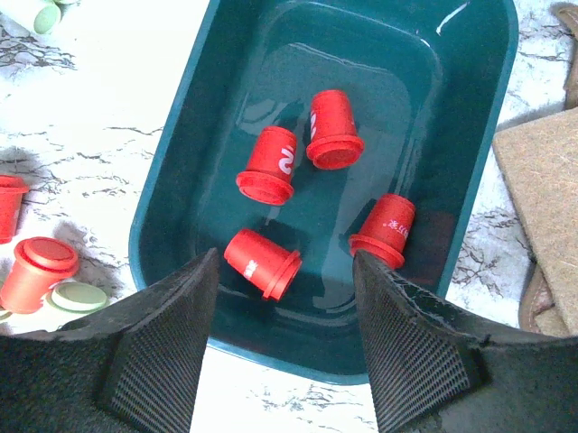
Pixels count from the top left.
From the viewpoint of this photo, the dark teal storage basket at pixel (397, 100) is twenty-five centimetres away.
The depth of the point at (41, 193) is twenty-four centimetres.
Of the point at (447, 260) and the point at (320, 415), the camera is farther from the point at (320, 415).
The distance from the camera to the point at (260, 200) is twenty-three centimetres.
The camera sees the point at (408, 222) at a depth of twenty-two centimetres.
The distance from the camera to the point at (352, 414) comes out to twenty-four centimetres.
